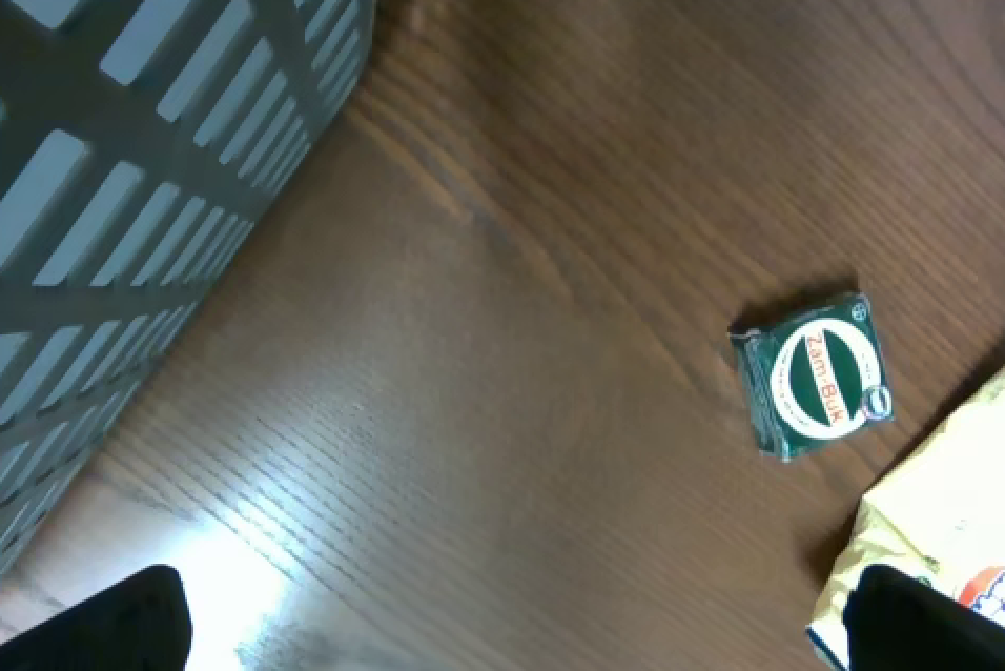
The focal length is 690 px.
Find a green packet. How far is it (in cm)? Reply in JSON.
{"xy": [812, 364], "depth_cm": 31.5}
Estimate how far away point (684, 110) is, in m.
0.33
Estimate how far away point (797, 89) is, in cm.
33.2
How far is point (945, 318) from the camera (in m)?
0.35
